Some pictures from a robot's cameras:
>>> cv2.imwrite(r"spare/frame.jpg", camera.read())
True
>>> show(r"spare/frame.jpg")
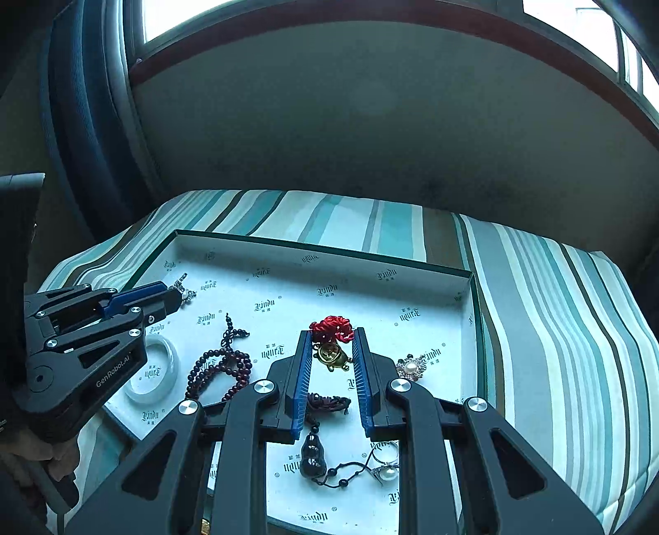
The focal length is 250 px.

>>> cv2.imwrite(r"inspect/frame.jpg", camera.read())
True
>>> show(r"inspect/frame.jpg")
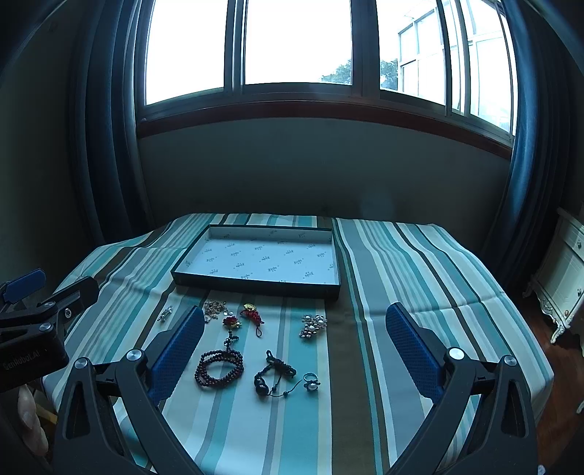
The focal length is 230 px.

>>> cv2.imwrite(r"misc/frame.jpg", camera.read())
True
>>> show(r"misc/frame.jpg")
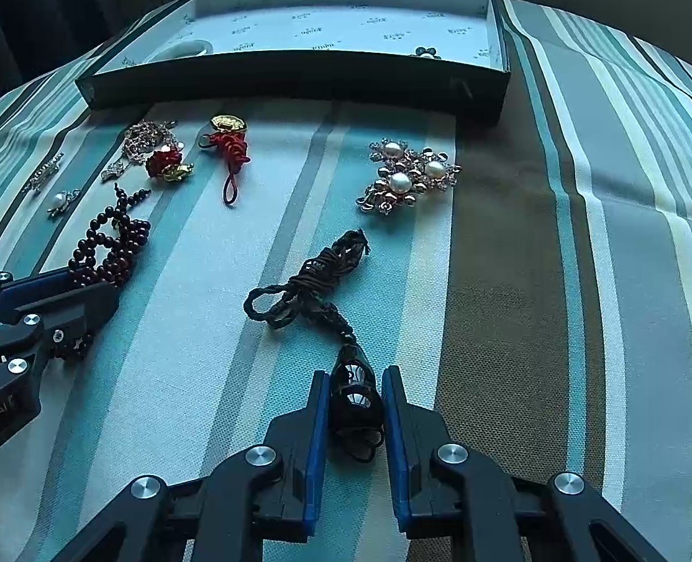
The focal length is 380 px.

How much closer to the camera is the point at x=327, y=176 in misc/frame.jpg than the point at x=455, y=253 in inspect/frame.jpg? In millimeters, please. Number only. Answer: 343
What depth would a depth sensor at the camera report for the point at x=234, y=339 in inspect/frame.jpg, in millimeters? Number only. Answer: 315
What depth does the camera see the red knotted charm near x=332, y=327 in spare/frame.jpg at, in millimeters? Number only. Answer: 124
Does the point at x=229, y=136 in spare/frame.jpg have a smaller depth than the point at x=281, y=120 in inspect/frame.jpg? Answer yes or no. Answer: Yes
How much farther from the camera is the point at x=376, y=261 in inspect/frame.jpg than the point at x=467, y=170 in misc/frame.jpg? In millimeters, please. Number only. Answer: 318
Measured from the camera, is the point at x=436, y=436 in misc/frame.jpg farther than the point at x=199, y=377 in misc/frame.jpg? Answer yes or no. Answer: No
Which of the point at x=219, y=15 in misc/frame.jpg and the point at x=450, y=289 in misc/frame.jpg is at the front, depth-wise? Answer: point at x=450, y=289 in misc/frame.jpg
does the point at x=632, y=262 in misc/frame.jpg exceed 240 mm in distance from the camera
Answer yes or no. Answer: No
